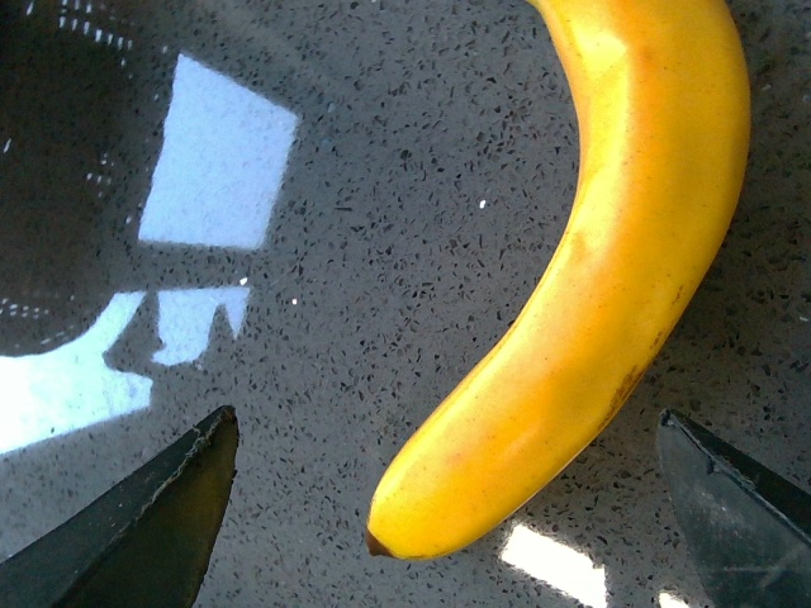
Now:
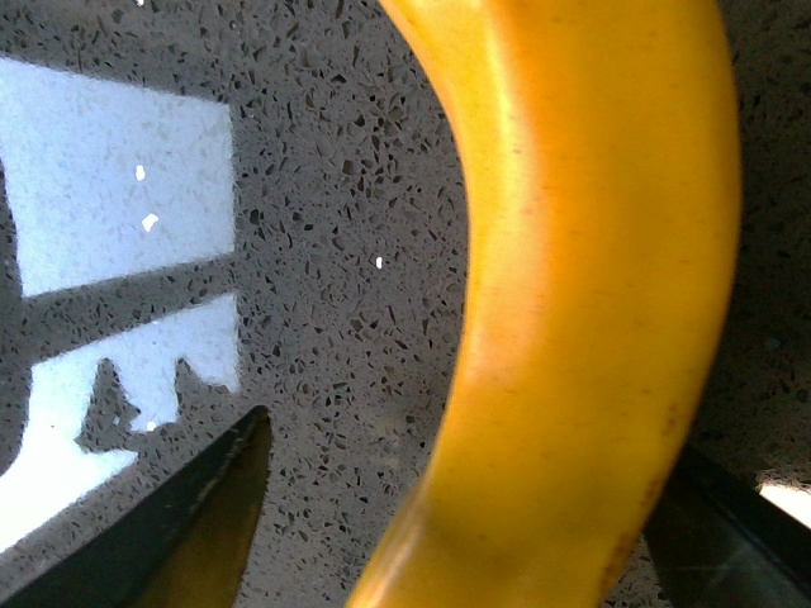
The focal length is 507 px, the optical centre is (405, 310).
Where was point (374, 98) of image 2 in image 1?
[511, 97]
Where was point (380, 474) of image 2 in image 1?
[437, 355]
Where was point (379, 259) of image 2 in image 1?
[483, 201]
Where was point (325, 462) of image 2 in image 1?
[398, 339]
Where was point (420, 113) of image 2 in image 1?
[538, 113]
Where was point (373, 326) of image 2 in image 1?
[465, 246]
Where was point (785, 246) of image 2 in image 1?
[749, 250]
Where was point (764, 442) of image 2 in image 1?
[710, 380]
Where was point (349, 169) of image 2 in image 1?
[481, 137]
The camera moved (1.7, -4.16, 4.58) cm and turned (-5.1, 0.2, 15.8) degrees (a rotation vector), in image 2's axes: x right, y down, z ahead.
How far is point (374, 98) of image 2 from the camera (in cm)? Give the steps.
Same point in image 1: (511, 97)
Lens distortion: small
Corrected for the turn = (511, 97) rotated by (5.1, -0.2, -15.8) degrees = (443, 20)
Parallax in y = 20 - 98 = -78 px
Pixels from centre = 20 - 310 = -290 px
Depth = (focal length * move down - pixels from centre * move ahead) / parallax = (507 * (-4.16) - (-290) * 4.58) / (-78) = (-2109.12 - (-1328.2)) / (-78) = -780.92 / (-78) = 10.0 cm
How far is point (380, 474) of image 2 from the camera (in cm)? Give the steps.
Same point in image 1: (437, 355)
Lens distortion: small
Corrected for the turn = (437, 355) rotated by (5.1, -0.2, -15.8) degrees = (440, 300)
Parallax in y = 300 - 474 = -174 px
Pixels from centre = 300 - 310 = -10 px
Depth = (focal length * move down - pixels from centre * move ahead) / parallax = (507 * (-4.16) - (-10) * 4.58) / (-174) = (-2109.12 - (-45.8)) / (-174) = -2063.32 / (-174) = 11.9 cm
